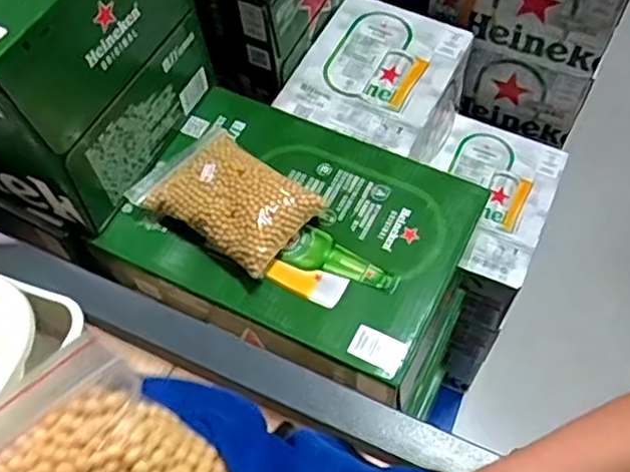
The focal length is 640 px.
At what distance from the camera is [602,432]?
0.37 m

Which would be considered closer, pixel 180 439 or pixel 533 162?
pixel 180 439

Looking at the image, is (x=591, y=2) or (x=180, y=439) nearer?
(x=180, y=439)

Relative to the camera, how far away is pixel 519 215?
34.84 inches

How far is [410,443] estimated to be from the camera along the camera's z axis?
20.10 inches

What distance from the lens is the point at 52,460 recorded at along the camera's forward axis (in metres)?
0.27

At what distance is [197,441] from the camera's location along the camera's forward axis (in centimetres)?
29.6

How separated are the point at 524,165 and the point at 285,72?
0.38m

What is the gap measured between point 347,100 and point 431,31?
0.17 meters

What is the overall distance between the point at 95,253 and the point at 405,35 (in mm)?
488

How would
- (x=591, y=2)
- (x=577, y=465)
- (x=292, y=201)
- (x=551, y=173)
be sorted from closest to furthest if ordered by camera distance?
(x=577, y=465)
(x=292, y=201)
(x=591, y=2)
(x=551, y=173)

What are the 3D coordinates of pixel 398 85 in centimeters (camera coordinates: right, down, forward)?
(10.7, -19.0, 81.6)

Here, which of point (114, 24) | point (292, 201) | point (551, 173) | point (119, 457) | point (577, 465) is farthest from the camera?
point (551, 173)

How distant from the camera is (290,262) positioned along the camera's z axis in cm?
65.2

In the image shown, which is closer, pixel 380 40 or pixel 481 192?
pixel 481 192

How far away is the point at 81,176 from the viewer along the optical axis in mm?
615

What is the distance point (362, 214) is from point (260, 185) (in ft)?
0.37

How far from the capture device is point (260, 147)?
73.7 centimetres

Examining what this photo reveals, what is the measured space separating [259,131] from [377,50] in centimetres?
22.2

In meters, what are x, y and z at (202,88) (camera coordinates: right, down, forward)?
(-0.129, -0.170, 0.754)

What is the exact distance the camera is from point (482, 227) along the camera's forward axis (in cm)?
88.2

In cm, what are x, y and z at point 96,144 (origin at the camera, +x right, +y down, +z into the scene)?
(-20.6, -8.6, 62.0)

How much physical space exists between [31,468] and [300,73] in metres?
0.64
